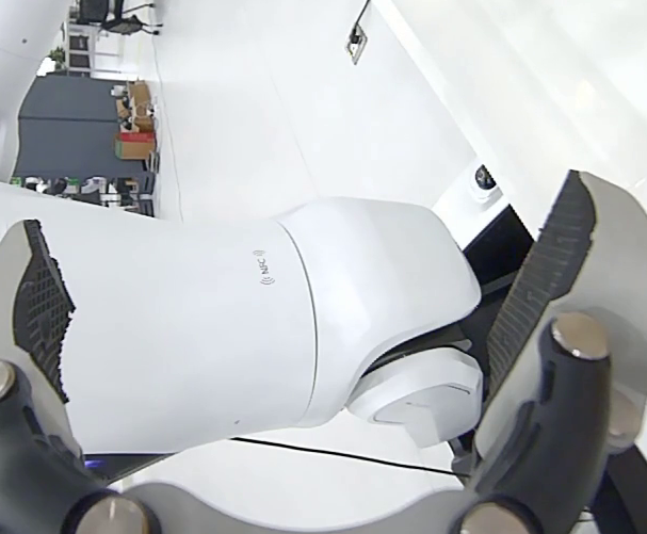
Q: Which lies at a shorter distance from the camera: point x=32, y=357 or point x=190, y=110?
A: I'd say point x=32, y=357.
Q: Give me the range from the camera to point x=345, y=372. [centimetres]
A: Looks like 48.8 cm.
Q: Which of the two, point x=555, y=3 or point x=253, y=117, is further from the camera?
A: Point x=253, y=117 is farther.
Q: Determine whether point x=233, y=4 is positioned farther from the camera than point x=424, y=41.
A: Yes
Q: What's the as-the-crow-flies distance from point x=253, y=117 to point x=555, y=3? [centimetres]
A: approx 260.7 cm
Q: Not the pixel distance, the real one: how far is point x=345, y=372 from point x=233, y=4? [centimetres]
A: Around 316.3 cm, point to point.
